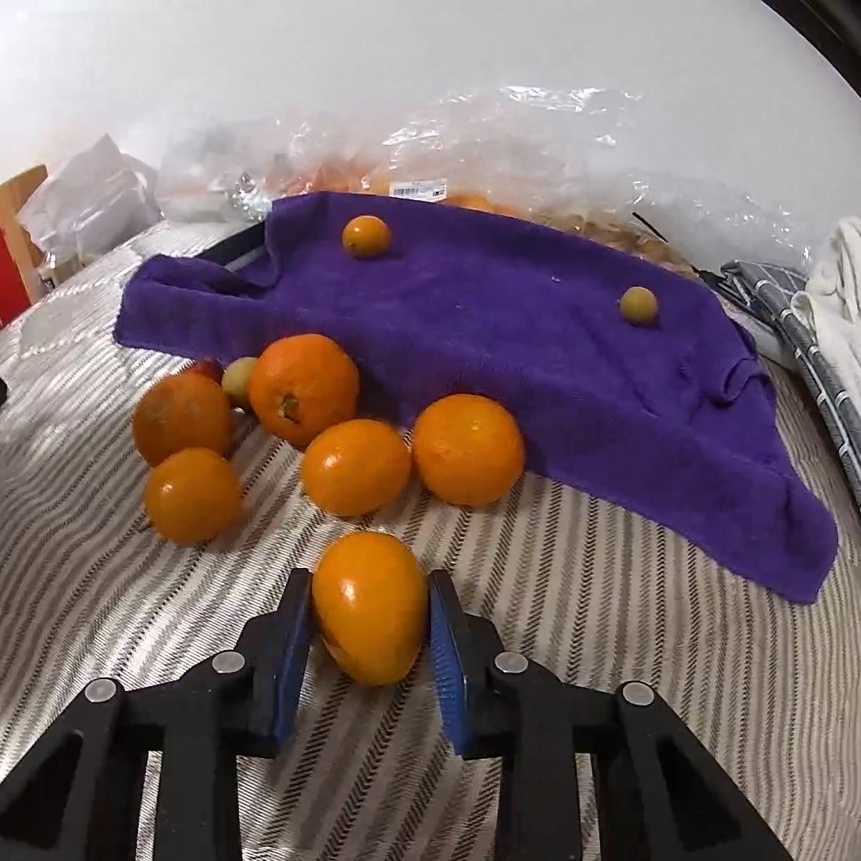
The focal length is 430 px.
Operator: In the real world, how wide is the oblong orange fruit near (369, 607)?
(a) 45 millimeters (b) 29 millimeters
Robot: (b) 29 millimeters
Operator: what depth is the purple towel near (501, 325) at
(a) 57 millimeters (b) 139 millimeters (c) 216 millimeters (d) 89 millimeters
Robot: (c) 216 millimeters
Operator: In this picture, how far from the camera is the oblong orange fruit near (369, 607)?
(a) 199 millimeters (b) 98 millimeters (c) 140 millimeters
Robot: (b) 98 millimeters
